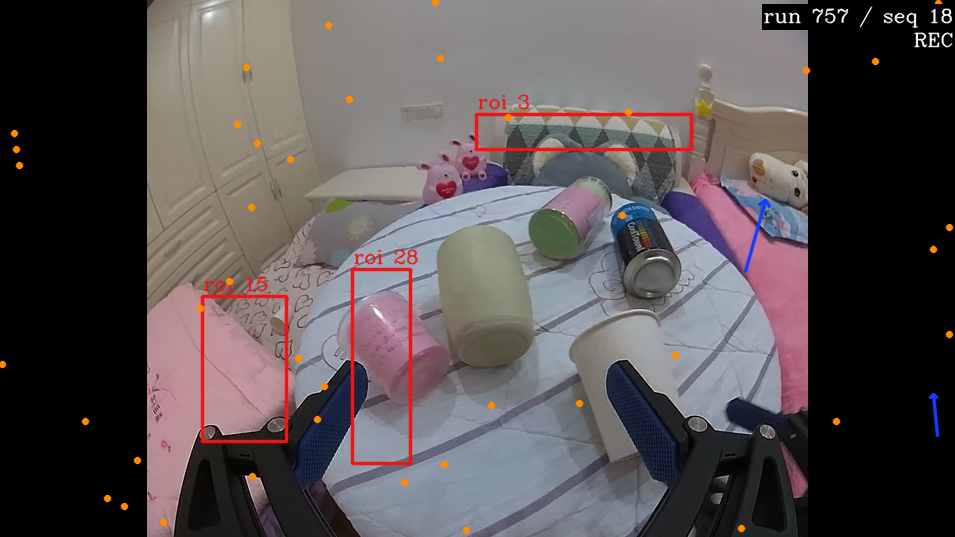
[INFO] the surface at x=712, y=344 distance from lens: 0.204 metres
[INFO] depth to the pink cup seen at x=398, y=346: 0.183 metres
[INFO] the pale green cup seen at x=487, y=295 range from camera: 0.207 metres
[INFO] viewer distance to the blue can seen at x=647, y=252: 0.241 metres
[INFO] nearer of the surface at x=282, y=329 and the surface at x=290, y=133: the surface at x=282, y=329
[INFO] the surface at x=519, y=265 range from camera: 0.250 metres
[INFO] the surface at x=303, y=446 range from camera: 0.057 metres
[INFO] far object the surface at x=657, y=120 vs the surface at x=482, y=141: the surface at x=482, y=141
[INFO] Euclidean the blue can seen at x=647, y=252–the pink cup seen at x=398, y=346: 0.231 metres
